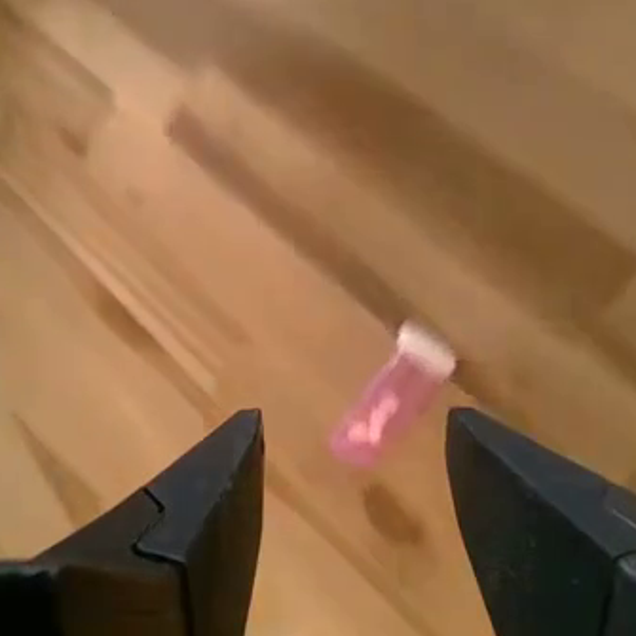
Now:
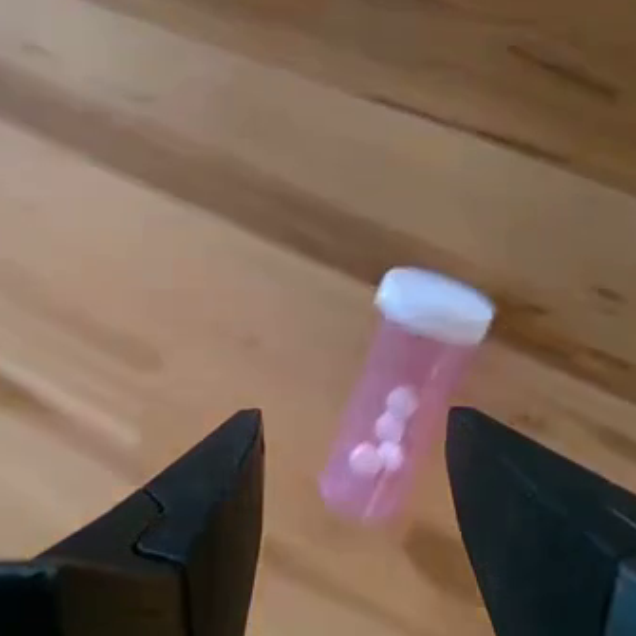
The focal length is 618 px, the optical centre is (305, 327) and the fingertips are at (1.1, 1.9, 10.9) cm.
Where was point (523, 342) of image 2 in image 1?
[468, 388]
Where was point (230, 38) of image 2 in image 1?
[348, 167]
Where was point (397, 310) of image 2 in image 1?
[404, 349]
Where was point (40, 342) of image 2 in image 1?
[172, 306]
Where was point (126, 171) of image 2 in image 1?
[265, 219]
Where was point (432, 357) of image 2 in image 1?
[415, 382]
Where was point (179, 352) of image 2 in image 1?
[261, 336]
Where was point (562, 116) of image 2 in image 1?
[515, 270]
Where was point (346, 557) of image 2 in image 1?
[330, 495]
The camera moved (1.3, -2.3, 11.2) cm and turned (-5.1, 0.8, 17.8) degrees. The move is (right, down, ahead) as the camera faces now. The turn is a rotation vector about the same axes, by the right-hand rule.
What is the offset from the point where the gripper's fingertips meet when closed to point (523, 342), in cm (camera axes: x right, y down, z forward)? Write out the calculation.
In image 1: (468, 388)
Lens distortion: small
With the camera's turn undone = (468, 388) rotated by (5.1, -0.8, -17.8) degrees = (461, 282)
Shift in x = 461 - 523 = -62 px
Pixels from centre = 461 - 305 = 156 px
Depth = (focal length × move right - pixels from centre × move ahead) / shift = (618 × 1.3 - 156 × 11.2) / (-62) = (803.4 - 1747.2) / (-62) = -943.8 / (-62) = 15.2 cm
Right of the camera = (x - centre x) × depth / focal length = (523 - 305) × 15.2 / 618 = 5.4 cm
Down from the camera = (y - centre y) × depth / focal length = (342 - 327) × 15.2 / 618 = 0.4 cm
From the fingertips = (right, down, depth) - fingertips = (5.4, 0.4, 15.2) - (1.1, 1.9, 10.9) = (4.3, -1.5, 4.3) cm
Between the fingers? no
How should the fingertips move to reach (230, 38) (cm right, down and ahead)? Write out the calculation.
In image 1: (348, 167)
Lens distortion: small
With the camera's turn undone = (348, 167) rotated by (5.1, -0.8, -17.8) degrees = (280, 103)
Shift in y = 103 - 38 = 65 px
Pixels from centre = 103 - 327 = -224 px
Depth = (focal length × move down - pixels from centre × move ahead) / shift = (618 × (-2.3) - (-224) × 11.2) / 65 = (-1421.4 - (-2508.8)) / 65 = 1087.4 / 65 = 16.7 cm
Right of the camera = (x - centre x) × depth / focal length = (230 - 305) × 16.7 / 618 = -2.0 cm
Down from the camera = (y - centre y) × depth / focal length = (38 - 327) × 16.7 / 618 = -7.8 cm
From the fingertips = (right, down, depth) - fingertips = (-2.0, -7.8, 16.7) - (1.1, 1.9, 10.9) = (-3.1, -9.7, 5.8) cm
Between the fingers? no
